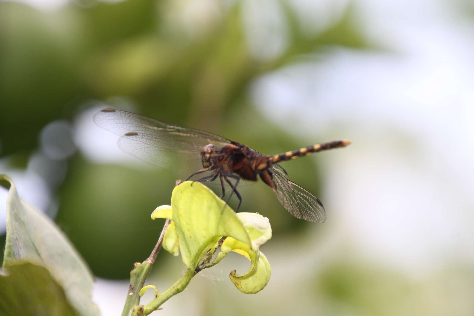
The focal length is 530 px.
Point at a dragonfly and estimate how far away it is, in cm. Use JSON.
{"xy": [213, 158], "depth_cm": 8.9}
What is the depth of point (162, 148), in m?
0.104
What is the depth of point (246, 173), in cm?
9.0
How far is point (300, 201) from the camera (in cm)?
9.4
